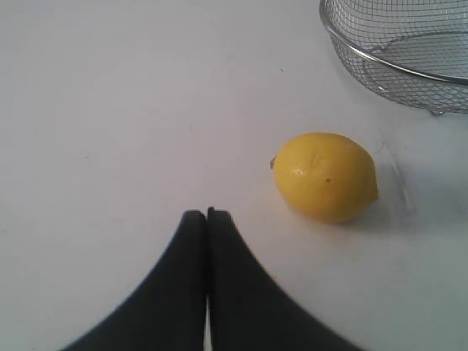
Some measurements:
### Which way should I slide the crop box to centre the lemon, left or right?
right

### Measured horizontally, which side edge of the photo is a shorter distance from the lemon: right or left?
right

